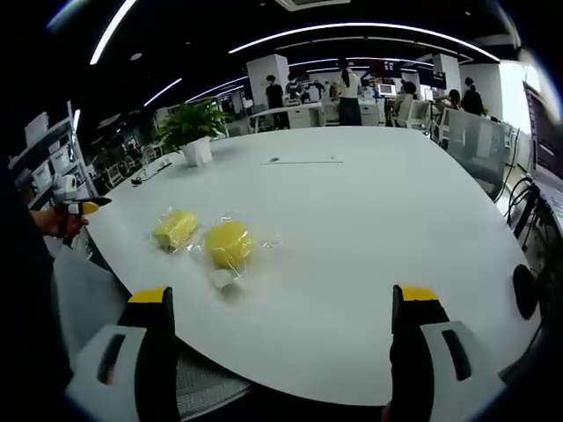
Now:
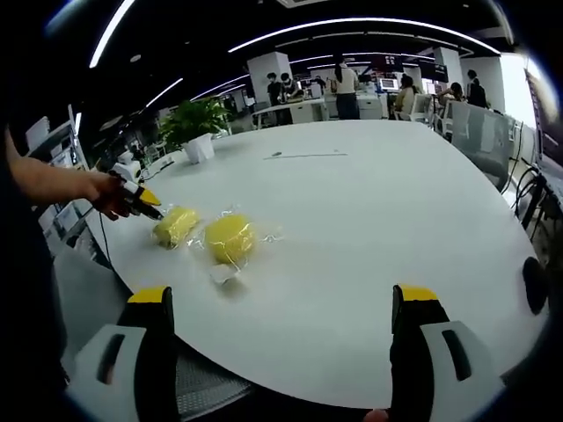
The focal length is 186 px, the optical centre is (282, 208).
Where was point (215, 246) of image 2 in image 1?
[215, 251]
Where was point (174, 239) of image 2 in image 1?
[174, 243]
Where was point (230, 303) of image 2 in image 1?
[229, 306]
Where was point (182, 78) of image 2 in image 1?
[181, 79]
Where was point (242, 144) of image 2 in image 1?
[240, 148]
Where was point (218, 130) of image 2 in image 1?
[217, 134]
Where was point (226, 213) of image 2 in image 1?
[225, 219]
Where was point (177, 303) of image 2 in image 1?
[177, 305]
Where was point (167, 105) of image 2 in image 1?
[165, 104]
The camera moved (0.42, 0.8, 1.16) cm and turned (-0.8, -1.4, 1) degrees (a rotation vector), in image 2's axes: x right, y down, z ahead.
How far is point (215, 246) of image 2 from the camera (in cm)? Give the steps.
Same point in image 1: (215, 251)
Lens distortion: small
With the camera's turn undone = (215, 251) rotated by (0.8, 1.4, -1) degrees = (221, 249)
Disparity in x = 221 - 215 = 6 px, too small to triangulate
Depth by eye ≈ 25.7 cm
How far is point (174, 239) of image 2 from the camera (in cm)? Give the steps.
Same point in image 1: (174, 243)
Lens distortion: too large to triangulate
Depth by eye ≈ 32.5 cm
